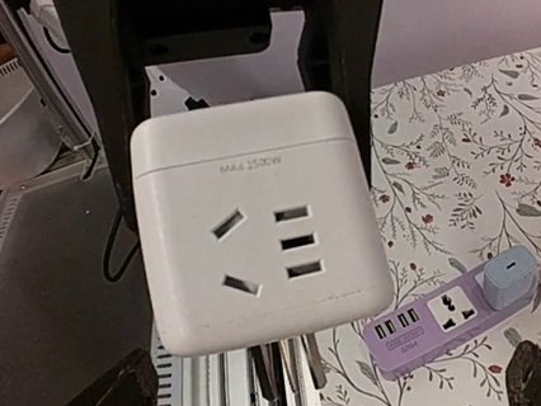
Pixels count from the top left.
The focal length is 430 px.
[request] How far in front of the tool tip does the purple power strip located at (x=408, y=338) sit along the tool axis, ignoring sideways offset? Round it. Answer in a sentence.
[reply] To be level with the purple power strip located at (x=408, y=338), the gripper must still advance 7 inches.
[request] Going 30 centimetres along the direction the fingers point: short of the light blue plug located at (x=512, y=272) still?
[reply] no
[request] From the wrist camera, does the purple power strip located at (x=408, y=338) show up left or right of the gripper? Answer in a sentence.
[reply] Horizontally, the purple power strip located at (x=408, y=338) is offset from the gripper to the right.
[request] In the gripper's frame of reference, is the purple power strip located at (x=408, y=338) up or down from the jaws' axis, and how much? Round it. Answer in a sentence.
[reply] The up/down move of the end effector in its own frame that lines it up with the purple power strip located at (x=408, y=338) is 8 inches down.
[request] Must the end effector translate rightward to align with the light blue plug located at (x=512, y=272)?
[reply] yes
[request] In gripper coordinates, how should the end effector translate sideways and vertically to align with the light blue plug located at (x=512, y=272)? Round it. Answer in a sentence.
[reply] To center the light blue plug located at (x=512, y=272) on the tool axis, the gripper moves 6 inches right and 5 inches down.
